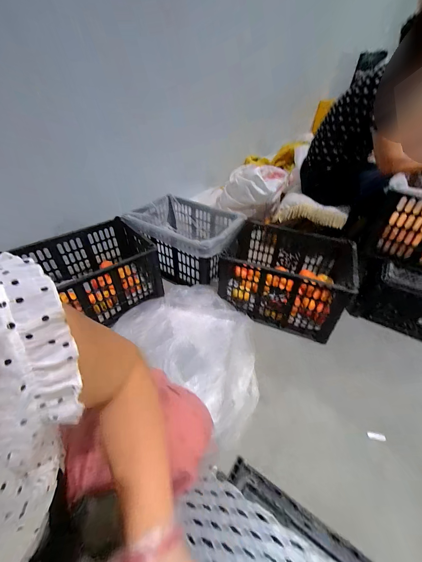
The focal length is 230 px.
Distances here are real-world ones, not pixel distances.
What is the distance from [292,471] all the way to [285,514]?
0.230m

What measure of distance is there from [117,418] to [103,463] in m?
0.107

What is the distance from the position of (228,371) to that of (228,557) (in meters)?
0.461

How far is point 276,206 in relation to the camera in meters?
1.428

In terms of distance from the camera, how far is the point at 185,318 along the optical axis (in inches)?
37.63

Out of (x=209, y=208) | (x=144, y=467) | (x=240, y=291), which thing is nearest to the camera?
(x=144, y=467)

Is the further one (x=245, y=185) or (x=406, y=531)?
(x=245, y=185)

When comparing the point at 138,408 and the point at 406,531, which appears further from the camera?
the point at 406,531

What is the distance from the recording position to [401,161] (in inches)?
35.18

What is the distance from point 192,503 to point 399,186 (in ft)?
3.511

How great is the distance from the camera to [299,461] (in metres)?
0.618

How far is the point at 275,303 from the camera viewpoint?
89.7 cm

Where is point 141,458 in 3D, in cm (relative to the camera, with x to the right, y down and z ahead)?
(-8.4, 21.3, 28.1)

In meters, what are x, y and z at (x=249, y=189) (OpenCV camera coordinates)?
(0.201, -0.475, 1.223)

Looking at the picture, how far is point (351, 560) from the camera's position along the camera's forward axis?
35.7 centimetres

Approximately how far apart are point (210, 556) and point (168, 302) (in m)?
0.719

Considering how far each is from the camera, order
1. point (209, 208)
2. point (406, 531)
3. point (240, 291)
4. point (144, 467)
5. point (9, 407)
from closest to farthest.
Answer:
point (9, 407) < point (144, 467) < point (406, 531) < point (240, 291) < point (209, 208)

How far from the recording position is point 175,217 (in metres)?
1.305

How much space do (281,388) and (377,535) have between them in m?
0.364

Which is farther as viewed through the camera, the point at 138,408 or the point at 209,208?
the point at 209,208

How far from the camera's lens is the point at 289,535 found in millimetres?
355

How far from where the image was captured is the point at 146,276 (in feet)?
3.214

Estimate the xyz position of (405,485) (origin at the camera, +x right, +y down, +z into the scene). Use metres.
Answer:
(0.467, 0.491, 0.564)
